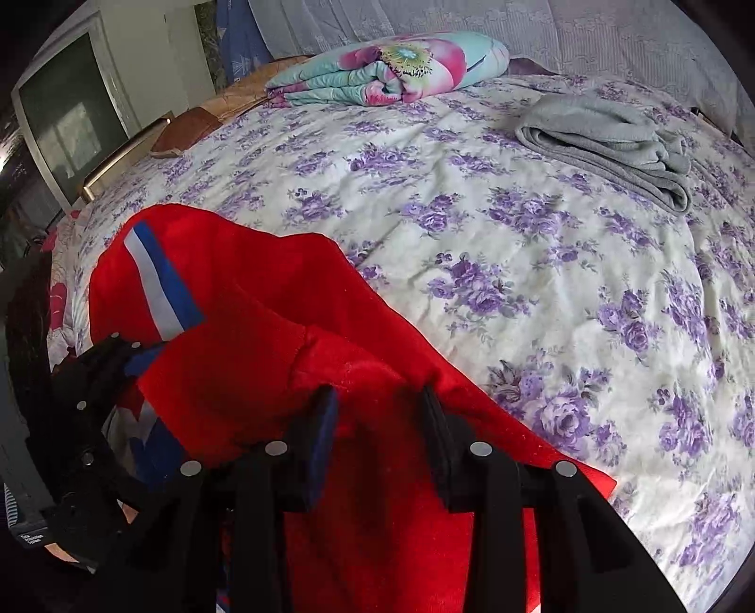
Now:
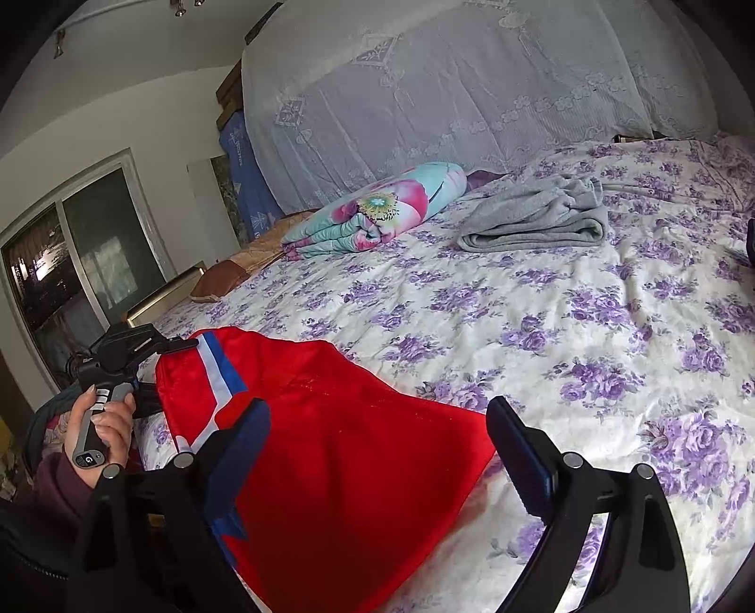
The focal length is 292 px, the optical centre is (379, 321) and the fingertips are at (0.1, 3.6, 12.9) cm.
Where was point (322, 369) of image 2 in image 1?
[325, 293]
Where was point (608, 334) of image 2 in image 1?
[696, 357]
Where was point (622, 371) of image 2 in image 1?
[704, 422]
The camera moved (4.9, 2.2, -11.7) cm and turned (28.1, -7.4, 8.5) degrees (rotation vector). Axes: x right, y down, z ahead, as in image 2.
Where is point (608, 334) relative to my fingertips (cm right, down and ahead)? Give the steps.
In image 1: (696, 357)
Lens distortion: too large to triangulate
Estimated depth ≈ 17.5 cm
Right of the camera ≈ 17.9 cm
Down from the camera ≈ 0.9 cm
Offset = (right, down, depth) − fingertips = (17.9, 0.9, 17.5) − (0.1, 3.6, 12.9) = (17.8, -2.7, 4.6) cm
Between the fingers? no
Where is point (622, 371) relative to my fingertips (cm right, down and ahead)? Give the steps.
In image 1: (704, 422)
Lens distortion: too large to triangulate
Estimated depth ≈ 14.0 cm
Right of the camera ≈ 16.0 cm
Down from the camera ≈ 3.3 cm
Offset = (right, down, depth) − fingertips = (16.0, 3.3, 14.0) − (0.1, 3.6, 12.9) = (15.9, -0.3, 1.1) cm
Between the fingers? no
